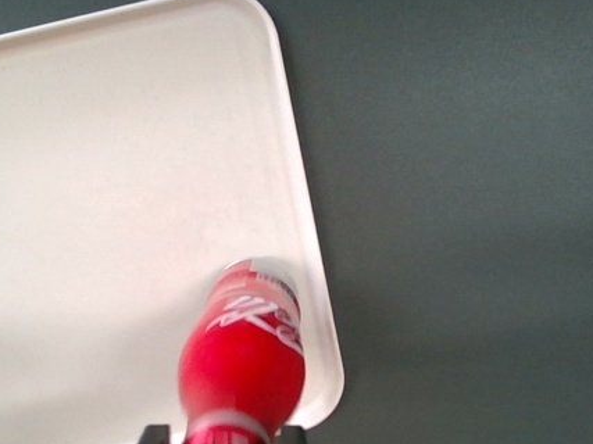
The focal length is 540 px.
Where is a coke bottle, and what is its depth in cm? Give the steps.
Pixel: (245, 361)
Opposite edges: (178, 383), (289, 418)
Span in the image = sqrt((289 - 178)**2 + (418 - 383)**2) = 116 px
Physical span ~ 4.1 cm
Distance from the camera = focal length * physical span / span in the image = 540 * 4.1 / 116 = 19.1 cm
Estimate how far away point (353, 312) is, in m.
0.33
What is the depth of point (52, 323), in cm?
33.3
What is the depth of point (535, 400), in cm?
34.0
